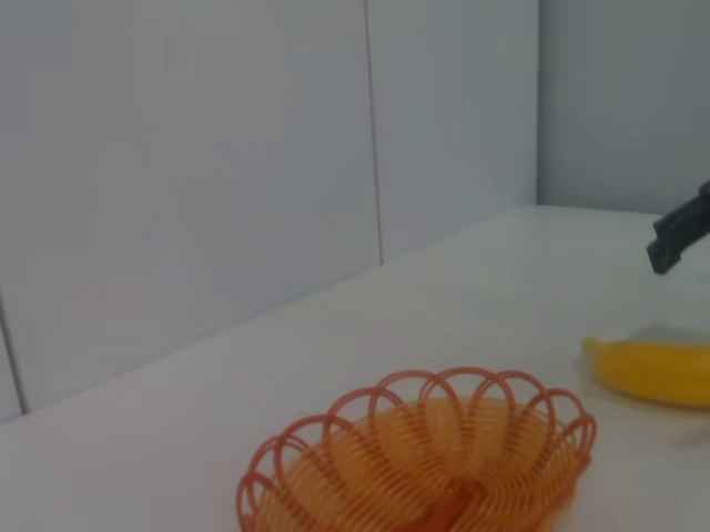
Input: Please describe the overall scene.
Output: A white surface holds an orange woven basket with a looped rim in the foreground and a yellow, banana-like object at the right. Part of a dark object extends into view from the right edge. Plain pale panels with dark seams stand behind the surface.
Input: Guess how far the basket at (433,454) is from the lens. Use millimetres. A rough figure will do.
Output: Close to 346 mm.
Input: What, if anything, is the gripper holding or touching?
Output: The gripper does not appear to be holding or touching anything.
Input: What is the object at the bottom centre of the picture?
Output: An orange woven basket.
Input: If I'm looking through this camera, how far away is pixel (172,184) in millimetres? A rough figure will do.
Output: Roughly 506 mm.
